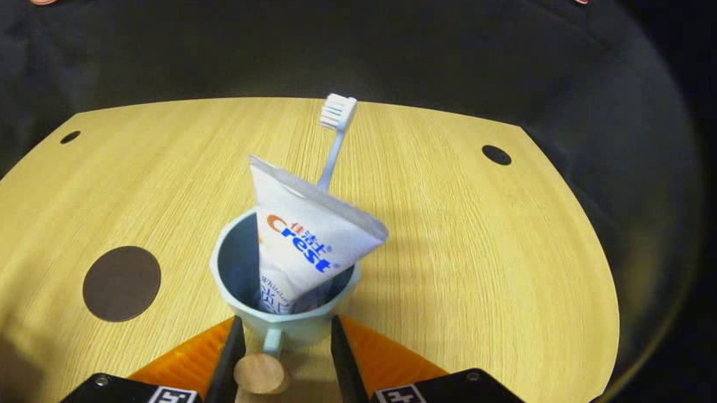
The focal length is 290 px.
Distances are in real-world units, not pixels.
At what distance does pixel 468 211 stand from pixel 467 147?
0.15 m

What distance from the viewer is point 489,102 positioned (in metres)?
0.47

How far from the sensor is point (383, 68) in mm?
417

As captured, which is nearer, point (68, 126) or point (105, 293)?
point (105, 293)

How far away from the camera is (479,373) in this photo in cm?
7.6

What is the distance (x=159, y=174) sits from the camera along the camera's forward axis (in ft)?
0.90

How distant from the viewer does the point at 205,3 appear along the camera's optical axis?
0.27 m

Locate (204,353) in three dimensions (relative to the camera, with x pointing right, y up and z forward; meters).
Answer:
(-0.061, -0.076, 0.090)

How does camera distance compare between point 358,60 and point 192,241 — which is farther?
point 358,60

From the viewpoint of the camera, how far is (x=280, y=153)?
32.7cm

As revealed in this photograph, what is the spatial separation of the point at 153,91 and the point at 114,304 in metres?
0.49

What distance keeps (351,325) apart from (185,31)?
0.51 meters

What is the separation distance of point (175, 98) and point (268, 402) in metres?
0.58

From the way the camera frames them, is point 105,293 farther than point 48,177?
No

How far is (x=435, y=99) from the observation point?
47.3cm

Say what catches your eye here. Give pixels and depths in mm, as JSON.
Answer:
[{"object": "wooden desktop", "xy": [488, 273], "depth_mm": 226}]

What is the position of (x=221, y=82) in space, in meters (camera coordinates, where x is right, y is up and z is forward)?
(-0.235, 0.252, 0.419)

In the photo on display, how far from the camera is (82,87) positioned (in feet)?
1.10
